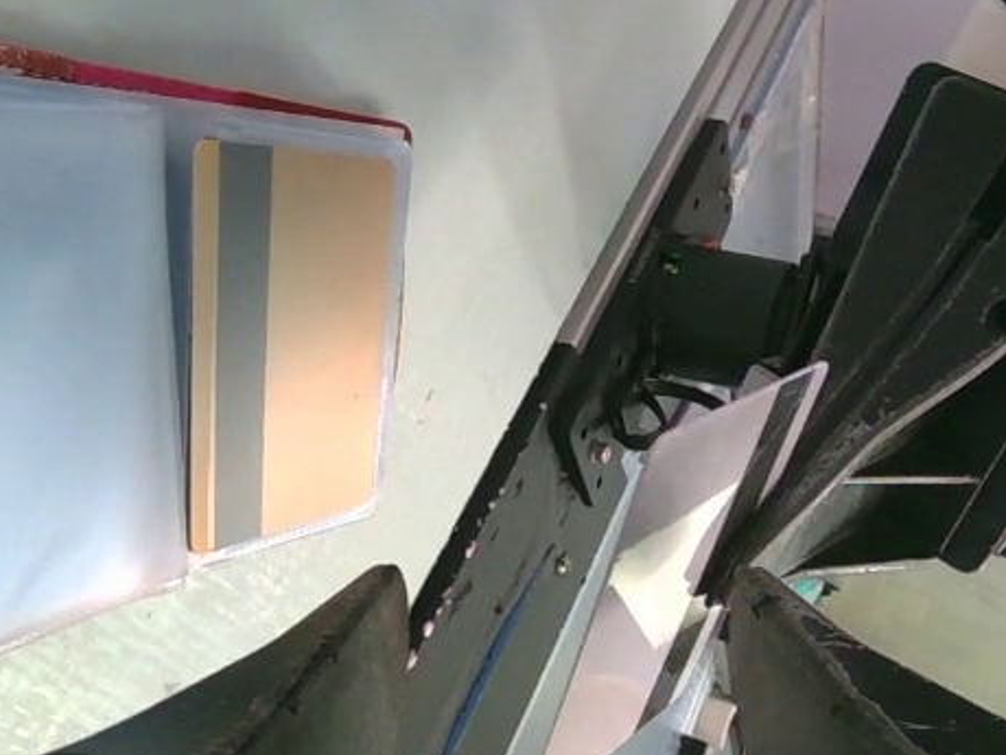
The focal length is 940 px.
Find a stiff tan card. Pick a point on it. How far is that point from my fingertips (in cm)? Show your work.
Where the fingertips would meet: pixel (565, 587), depth ≈ 14.9 cm
Stiff tan card: pixel (289, 206), depth ≈ 19.5 cm
Forward = object depth - fingertip depth = 19.5 - 14.9 = 4.6 cm
Right of the fingertips ≈ -5.8 cm
Down from the fingertips ≈ -7.3 cm
Straight-line distance = sqrt(forward^2 + right^2 + down^2) = sqrt(4.6^2 + (-5.8)^2 + (-7.3)^2) = 10.4 cm
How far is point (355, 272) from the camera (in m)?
0.217
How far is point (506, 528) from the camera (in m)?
0.373
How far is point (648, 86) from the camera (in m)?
0.394
